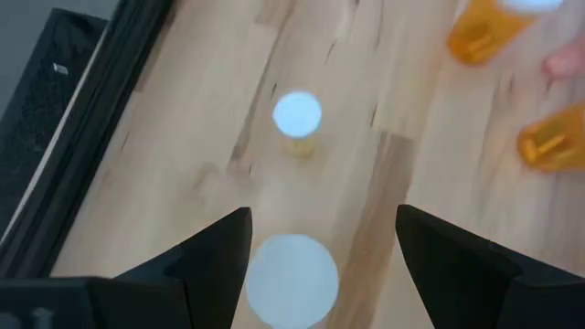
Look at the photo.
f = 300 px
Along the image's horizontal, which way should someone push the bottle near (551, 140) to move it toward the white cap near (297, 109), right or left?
left
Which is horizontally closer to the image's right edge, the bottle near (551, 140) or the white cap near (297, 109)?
the bottle
